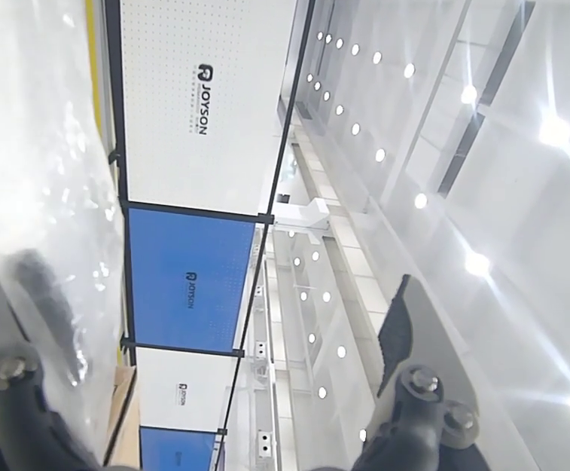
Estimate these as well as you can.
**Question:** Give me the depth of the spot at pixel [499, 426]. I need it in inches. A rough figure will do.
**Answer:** Close to 294 in.

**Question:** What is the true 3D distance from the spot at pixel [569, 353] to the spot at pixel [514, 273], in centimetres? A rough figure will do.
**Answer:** I get 184 cm.

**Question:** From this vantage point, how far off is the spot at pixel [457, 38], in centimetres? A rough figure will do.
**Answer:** Its depth is about 967 cm.

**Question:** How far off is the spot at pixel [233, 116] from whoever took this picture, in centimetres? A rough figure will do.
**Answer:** The spot at pixel [233, 116] sits about 220 cm away.

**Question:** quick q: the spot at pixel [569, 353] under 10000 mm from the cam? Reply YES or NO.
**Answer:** YES

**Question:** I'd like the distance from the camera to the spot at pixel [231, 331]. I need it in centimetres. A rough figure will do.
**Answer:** 311 cm, roughly.

